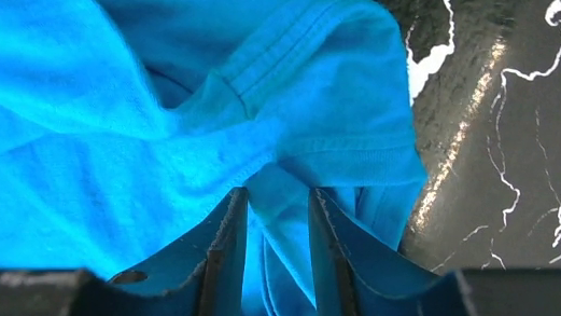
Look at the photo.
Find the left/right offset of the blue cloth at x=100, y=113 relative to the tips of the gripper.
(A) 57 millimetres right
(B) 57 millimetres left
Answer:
(B) 57 millimetres left
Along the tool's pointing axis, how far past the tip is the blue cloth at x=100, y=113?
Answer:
15 millimetres
